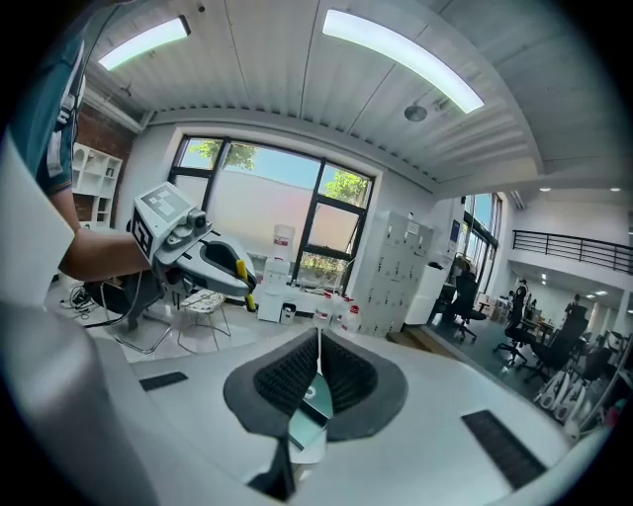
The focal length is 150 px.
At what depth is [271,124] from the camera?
2.373m

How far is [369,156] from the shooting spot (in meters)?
2.832

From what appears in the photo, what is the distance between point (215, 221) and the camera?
299.6cm

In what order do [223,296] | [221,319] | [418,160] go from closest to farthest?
[223,296] → [221,319] → [418,160]

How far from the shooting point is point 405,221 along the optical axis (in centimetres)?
257.7

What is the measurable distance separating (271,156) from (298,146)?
66.3 centimetres

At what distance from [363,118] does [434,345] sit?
4500 millimetres

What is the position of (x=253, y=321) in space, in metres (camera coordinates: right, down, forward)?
(-1.217, 1.301, 2.517)

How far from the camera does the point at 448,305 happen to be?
332.9 cm

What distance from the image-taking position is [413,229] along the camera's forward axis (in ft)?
8.621

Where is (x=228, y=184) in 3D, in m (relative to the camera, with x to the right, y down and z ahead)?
(-2.053, -1.555, 2.942)

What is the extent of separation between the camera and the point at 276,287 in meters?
2.579

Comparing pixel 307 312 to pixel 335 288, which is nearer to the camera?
pixel 307 312

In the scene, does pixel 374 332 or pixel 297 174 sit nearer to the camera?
pixel 374 332

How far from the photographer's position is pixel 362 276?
3.006 metres

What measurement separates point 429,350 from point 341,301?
6.584ft

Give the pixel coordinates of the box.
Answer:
[314,399]

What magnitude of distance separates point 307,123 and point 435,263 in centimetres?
412.1
